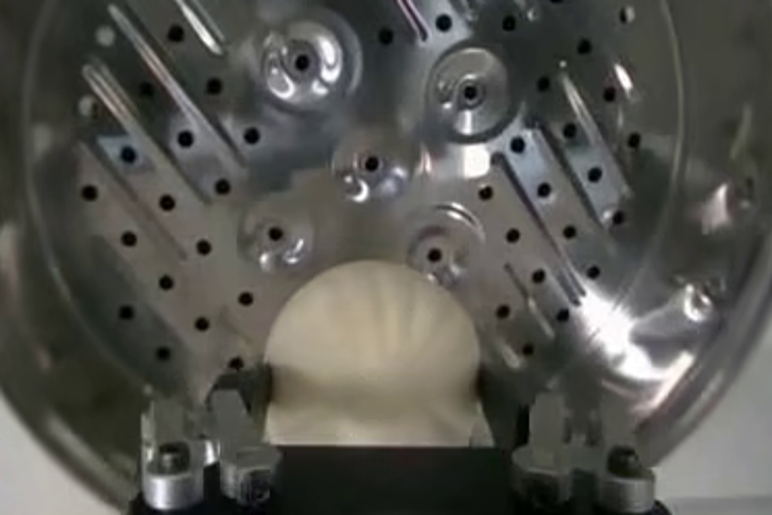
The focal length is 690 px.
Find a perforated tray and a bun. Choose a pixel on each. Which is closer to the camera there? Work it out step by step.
Perforated tray: at (368, 148), depth ≈ 29.6 cm
Bun: at (370, 356), depth ≈ 23.0 cm
Comparison: 23.0 < 29.6
Closer to the camera: bun
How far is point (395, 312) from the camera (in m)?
0.236
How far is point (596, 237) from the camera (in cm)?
32.4
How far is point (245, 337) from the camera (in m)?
0.311
